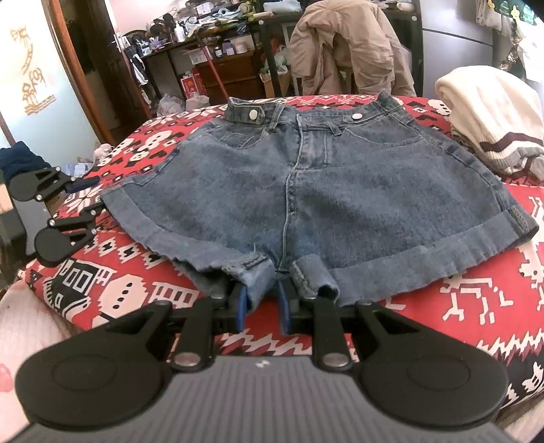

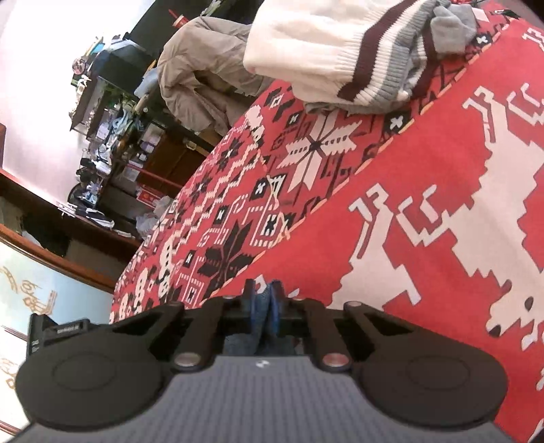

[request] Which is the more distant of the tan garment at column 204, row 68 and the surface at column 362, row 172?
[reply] The tan garment at column 204, row 68 is farther.
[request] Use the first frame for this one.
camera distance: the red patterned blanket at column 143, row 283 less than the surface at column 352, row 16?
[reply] Yep.
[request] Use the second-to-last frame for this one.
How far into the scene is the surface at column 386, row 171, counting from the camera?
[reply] I'd say 255 mm.
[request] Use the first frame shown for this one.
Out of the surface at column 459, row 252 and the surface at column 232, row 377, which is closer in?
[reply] The surface at column 232, row 377 is closest.
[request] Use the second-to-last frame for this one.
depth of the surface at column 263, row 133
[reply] 375 mm, roughly.
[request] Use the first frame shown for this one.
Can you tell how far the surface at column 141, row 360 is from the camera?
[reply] I'd estimate 50 mm.
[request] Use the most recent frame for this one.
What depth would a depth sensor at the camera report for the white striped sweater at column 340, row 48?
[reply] The white striped sweater at column 340, row 48 sits about 161 mm away.
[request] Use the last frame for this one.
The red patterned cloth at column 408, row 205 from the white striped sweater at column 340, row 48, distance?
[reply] About 137 mm.
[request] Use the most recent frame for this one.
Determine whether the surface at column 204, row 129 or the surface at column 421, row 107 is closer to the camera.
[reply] It looks like the surface at column 421, row 107 is nearer.
